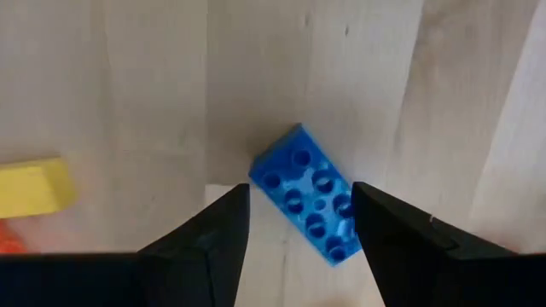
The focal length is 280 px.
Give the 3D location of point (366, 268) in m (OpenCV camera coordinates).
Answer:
(0.054, 0.066, 0.160)

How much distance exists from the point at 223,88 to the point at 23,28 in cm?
9.3

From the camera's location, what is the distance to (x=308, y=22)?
12.3 cm

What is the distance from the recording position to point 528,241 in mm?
152

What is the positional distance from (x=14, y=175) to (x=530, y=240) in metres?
0.27

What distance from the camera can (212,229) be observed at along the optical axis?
0.07 metres

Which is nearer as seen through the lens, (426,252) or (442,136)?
(426,252)

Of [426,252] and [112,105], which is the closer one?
[426,252]

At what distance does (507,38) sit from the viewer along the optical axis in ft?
0.40

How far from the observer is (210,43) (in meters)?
0.13

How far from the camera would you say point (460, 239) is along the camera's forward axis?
6.4 centimetres

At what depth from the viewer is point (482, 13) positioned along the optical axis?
120mm

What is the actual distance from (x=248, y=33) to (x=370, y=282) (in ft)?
0.50

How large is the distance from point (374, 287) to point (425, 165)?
0.08 metres

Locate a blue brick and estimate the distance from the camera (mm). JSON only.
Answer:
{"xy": [317, 216], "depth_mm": 126}

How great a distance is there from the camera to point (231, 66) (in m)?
0.13

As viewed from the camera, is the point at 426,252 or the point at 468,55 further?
the point at 468,55

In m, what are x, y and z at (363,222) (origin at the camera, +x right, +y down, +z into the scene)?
(0.032, 0.024, 0.097)
